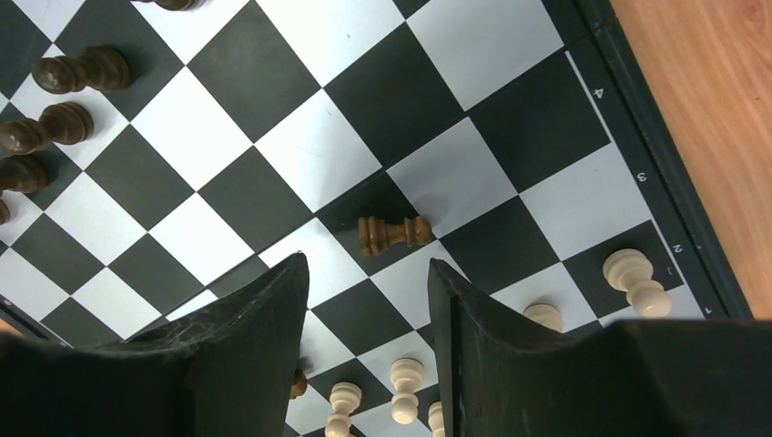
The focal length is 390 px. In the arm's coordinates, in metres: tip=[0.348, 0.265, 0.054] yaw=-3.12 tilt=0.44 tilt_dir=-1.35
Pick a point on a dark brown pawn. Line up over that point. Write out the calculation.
Dark brown pawn: pixel (97, 70)
Going straight down, the gripper lands at: (368, 256)
Offset right in the picture ≈ -0.091 m
Offset up in the picture ≈ 0.070 m
Picture right, in the arm's axes = (cos(yaw), sin(yaw)) = (cos(-3.12), sin(-3.12)) = (-1.000, -0.022)
Picture up, in the arm's axes = (-sin(yaw), cos(yaw)) = (0.022, -1.000)
Move = offset right · picture right + offset up · picture up = -0.091 · (-1.000, -0.022) + 0.070 · (0.022, -1.000) = (0.093, -0.068) m
Target = tip + move = (0.348, 0.265) + (0.093, -0.068) = (0.441, 0.197) m
Distance to move = √(0.093² + (-0.068)²) = 0.115 m
Already lined up (within 0.02 m)? 0.115 ≥ 0.02, so no
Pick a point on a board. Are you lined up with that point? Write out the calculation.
Board: pixel (309, 116)
Going straight down, the gripper lands at: (368, 256)
Offset right in the picture ≈ -0.022 m
Offset up in the picture ≈ 0.052 m
Picture right, in the arm's axes = (cos(yaw), sin(yaw)) = (cos(-3.12), sin(-3.12)) = (-1.000, -0.022)
Picture up, in the arm's axes = (-sin(yaw), cos(yaw)) = (0.022, -1.000)
Move = offset right · picture right + offset up · picture up = -0.022 · (-1.000, -0.022) + 0.052 · (0.022, -1.000) = (0.023, -0.052) m
Target = tip + move = (0.348, 0.265) + (0.023, -0.052) = (0.371, 0.213) m
Distance to move = √(0.023² + (-0.052)²) = 0.057 m
Lined up (within 0.02 m)? 0.057 ≥ 0.02, so no
